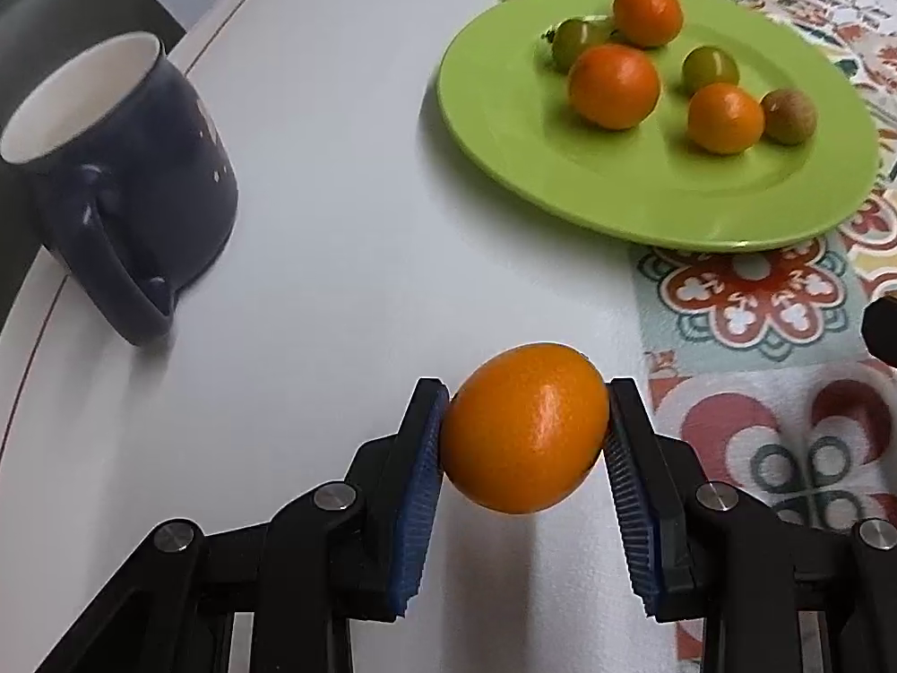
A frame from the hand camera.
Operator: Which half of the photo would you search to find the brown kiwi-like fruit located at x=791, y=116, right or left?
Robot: Right.
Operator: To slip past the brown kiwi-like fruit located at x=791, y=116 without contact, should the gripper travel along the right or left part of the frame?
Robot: Left.
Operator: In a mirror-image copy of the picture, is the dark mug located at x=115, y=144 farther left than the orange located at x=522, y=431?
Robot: No.
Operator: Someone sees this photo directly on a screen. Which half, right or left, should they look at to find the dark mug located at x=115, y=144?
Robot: Left.
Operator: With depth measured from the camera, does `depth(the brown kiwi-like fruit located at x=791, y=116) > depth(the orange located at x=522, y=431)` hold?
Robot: Yes.
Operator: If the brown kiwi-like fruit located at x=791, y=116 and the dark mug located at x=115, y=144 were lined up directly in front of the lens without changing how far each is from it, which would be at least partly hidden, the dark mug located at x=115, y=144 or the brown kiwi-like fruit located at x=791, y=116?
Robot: The brown kiwi-like fruit.
